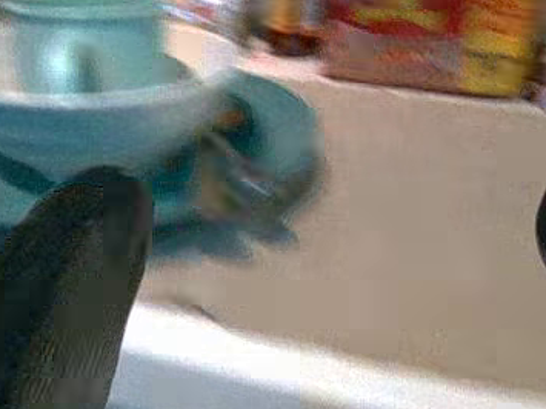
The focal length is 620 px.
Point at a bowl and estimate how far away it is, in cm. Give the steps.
Position in the image: (59, 22)
Edges: (16, 44), (162, 32)
Size in pixels = sqrt((162 - 16)**2 + (44 - 32)**2) = 146 px
True size ~ 7.1 cm
Distance = focal length * true size / size in pixels = 620 * 7.1 / 146 = 30.2 cm
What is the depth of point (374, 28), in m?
0.529
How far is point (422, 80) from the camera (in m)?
0.532
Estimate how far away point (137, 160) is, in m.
0.302
